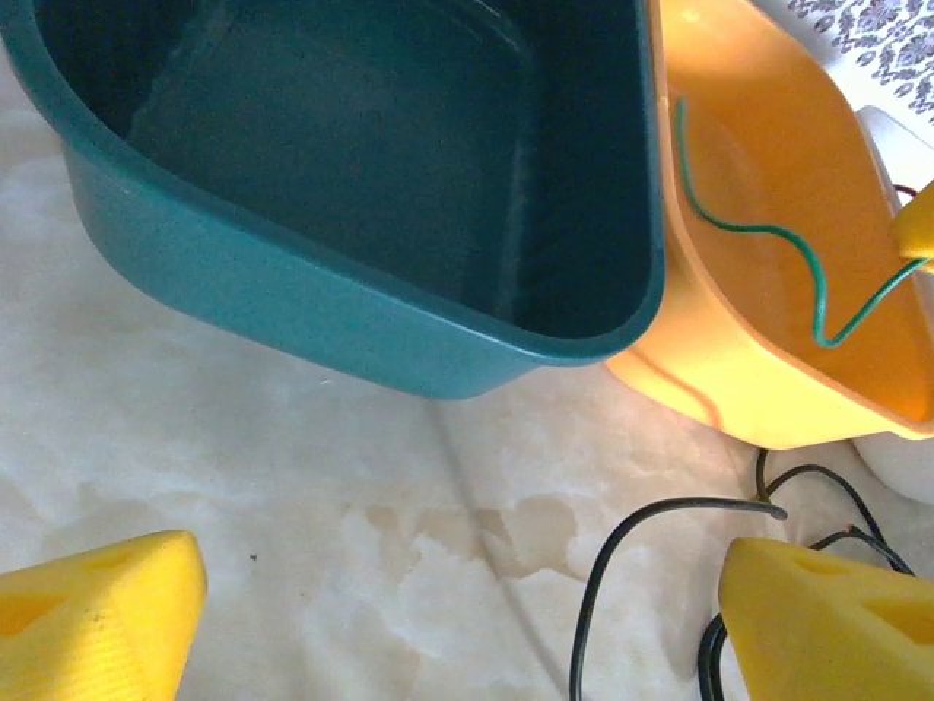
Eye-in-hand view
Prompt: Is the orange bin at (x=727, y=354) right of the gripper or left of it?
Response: Right

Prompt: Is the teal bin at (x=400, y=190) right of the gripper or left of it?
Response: Left

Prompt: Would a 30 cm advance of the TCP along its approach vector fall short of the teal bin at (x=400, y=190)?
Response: No

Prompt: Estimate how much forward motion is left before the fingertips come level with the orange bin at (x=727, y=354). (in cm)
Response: 9.9 cm

